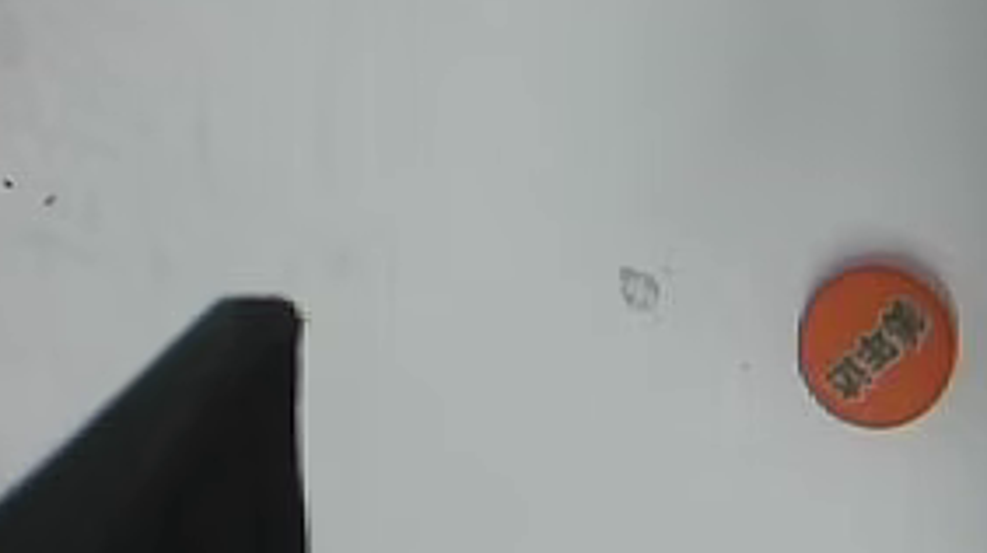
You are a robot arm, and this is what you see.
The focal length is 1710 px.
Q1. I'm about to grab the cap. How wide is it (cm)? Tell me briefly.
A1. The width across the cap works out to 2.9 cm.

